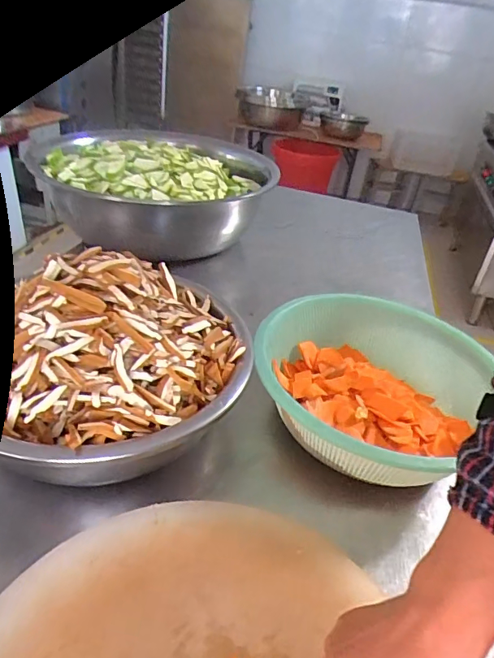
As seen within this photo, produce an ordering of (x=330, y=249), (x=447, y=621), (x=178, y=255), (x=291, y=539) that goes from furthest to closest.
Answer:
(x=330, y=249), (x=178, y=255), (x=291, y=539), (x=447, y=621)

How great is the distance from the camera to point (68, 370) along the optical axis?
461mm

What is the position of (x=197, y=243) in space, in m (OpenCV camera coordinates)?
(-0.110, -0.189, 1.033)

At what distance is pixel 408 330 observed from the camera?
2.480 ft

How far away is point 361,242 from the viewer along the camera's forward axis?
1303 millimetres

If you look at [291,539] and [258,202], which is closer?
[291,539]

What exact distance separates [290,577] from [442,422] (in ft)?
0.994

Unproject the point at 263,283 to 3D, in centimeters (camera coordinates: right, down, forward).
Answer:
(4.0, -11.1, 113.2)

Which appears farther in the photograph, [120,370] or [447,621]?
[120,370]

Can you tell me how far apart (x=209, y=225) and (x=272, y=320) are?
34.2cm

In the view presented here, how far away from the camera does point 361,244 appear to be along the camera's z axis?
1.298m

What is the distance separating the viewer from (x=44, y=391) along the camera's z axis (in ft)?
1.541

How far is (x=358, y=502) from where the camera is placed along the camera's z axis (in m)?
0.591

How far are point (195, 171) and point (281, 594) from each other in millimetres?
853

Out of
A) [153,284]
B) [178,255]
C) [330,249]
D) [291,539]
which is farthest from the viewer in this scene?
[330,249]

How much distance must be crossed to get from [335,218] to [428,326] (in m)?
0.732

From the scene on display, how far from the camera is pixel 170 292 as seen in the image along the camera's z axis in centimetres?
59.6

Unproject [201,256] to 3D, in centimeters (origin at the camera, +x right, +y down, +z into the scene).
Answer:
(-10.6, -16.8, 108.3)

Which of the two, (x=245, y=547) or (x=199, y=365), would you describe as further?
(x=199, y=365)

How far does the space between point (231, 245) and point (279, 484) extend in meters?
0.636

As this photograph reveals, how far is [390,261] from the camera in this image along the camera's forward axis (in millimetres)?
1248

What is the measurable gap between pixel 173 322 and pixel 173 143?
2.730 ft

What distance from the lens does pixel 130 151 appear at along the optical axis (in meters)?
1.036
